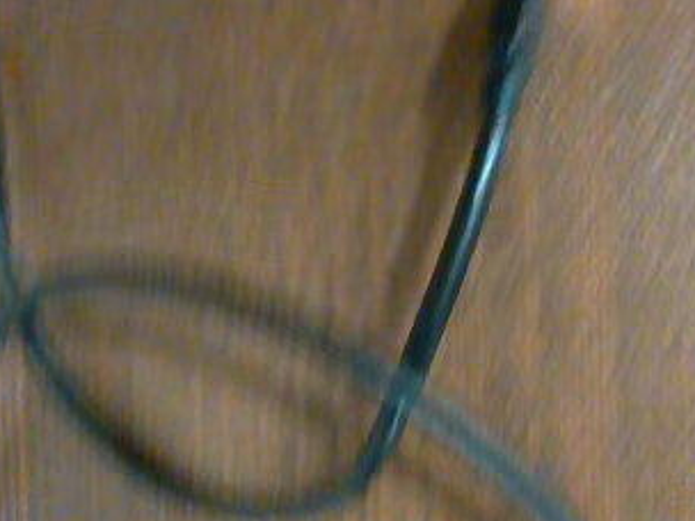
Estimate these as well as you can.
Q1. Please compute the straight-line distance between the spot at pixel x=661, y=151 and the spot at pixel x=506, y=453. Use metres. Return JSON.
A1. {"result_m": 0.067}

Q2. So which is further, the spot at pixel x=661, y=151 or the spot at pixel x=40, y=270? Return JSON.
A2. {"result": "spot at pixel x=40, y=270"}

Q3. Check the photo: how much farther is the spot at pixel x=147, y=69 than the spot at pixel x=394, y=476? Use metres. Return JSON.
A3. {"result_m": 0.027}

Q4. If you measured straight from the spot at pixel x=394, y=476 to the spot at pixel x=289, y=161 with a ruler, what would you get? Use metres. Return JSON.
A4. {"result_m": 0.073}

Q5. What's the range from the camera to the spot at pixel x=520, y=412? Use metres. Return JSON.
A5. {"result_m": 0.148}

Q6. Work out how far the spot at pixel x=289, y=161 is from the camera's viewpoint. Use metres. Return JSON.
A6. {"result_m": 0.169}

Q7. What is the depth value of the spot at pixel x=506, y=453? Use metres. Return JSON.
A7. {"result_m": 0.148}

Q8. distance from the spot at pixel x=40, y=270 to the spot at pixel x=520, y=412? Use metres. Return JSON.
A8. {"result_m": 0.124}

